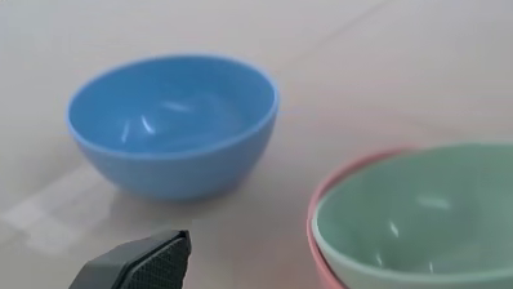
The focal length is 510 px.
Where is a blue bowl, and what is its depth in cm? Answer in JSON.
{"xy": [174, 128], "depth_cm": 38.3}
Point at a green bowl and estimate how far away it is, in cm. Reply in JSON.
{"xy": [425, 231], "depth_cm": 28.3}
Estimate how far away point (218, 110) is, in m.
0.384
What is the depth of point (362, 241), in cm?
26.8
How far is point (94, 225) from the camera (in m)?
0.319
